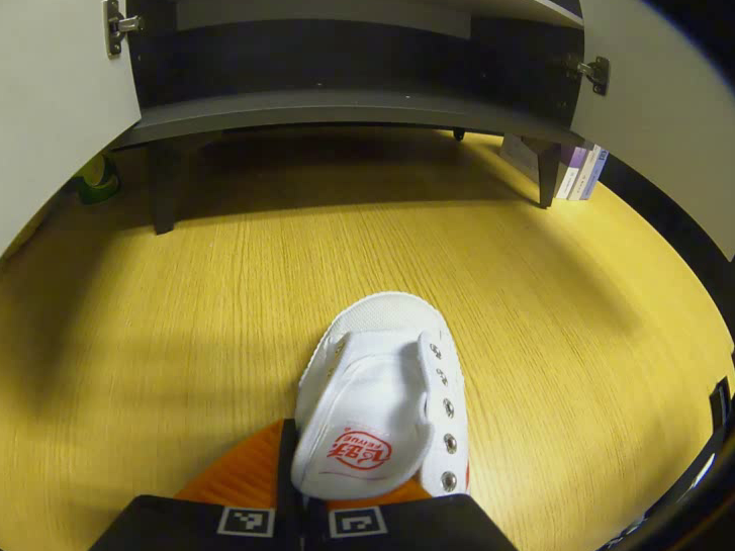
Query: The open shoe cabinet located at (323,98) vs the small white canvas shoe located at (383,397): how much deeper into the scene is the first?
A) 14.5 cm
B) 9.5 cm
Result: B
